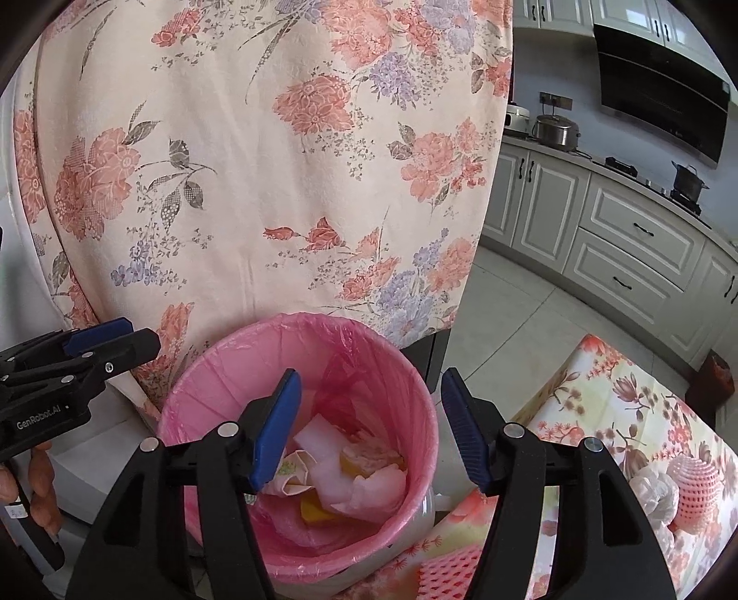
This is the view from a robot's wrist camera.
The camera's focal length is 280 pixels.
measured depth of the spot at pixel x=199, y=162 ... 210 mm
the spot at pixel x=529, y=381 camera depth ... 1004 mm
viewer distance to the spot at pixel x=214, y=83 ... 173 mm
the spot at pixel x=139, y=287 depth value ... 199 mm
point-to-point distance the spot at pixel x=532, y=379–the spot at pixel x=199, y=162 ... 1234 mm
